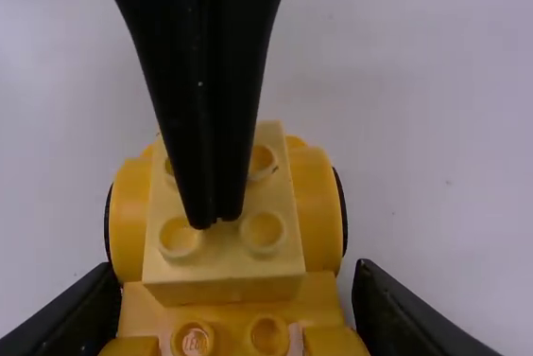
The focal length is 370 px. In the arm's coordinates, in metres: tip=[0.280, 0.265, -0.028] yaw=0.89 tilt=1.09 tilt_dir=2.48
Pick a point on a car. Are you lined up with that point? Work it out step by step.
Car: pixel (320, 214)
Going straight down, the gripper lands at: (234, 282)
Error right in the picture ≈ 0.021 m
Error up in the picture ≈ 0.009 m
Picture right, in the arm's axes = (cos(yaw), sin(yaw)) = (cos(0.89), sin(0.89)) = (0.629, 0.777)
Picture up, in the arm's axes = (-sin(yaw), cos(yaw)) = (-0.777, 0.629)
Move = error right × picture right + error up × picture up = 0.021 × (0.629, 0.777) + 0.009 × (-0.777, 0.629) = (0.006, 0.022) m
Target = tip + move = (0.280, 0.265) + (0.006, 0.022) = (0.286, 0.287) m
Length of the move = √(0.006² + 0.022²) = 0.023 m
Lined up (within 0.02 m)? 0.023 ≥ 0.02, so no
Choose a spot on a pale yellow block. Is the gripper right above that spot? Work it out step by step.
Pale yellow block: pixel (220, 291)
Going straight down, the gripper lands at: (234, 282)
Error right in the picture ≈ -0.002 m
Error up in the picture ≈ -0.008 m
Picture right, in the arm's axes = (cos(yaw), sin(yaw)) = (cos(0.89), sin(0.89)) = (0.629, 0.777)
Picture up, in the arm's axes = (-sin(yaw), cos(yaw)) = (-0.777, 0.629)
Move = error right × picture right + error up × picture up = -0.002 × (0.629, 0.777) + (-0.008) × (-0.777, 0.629) = (0.005, -0.007) m
Target = tip + move = (0.280, 0.265) + (0.005, -0.007) = (0.285, 0.258) m
Length of the move = √(0.005² + (-0.007)²) = 0.009 m
Lined up (within 0.02 m)? 0.009 < 0.02, so yes
